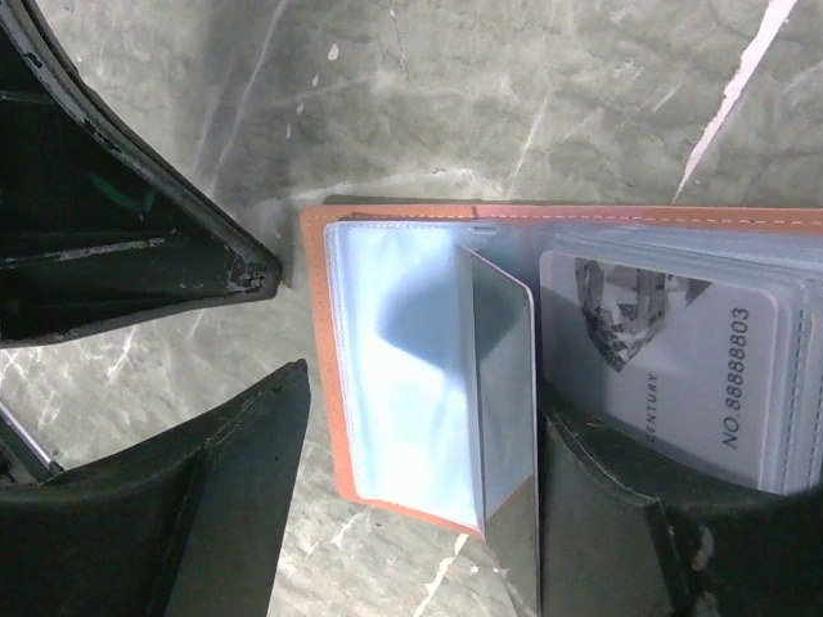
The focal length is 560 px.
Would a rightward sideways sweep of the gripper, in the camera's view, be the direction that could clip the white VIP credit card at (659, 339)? yes
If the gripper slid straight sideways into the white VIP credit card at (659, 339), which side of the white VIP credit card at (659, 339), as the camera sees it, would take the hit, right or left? left
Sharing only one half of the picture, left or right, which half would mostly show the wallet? right
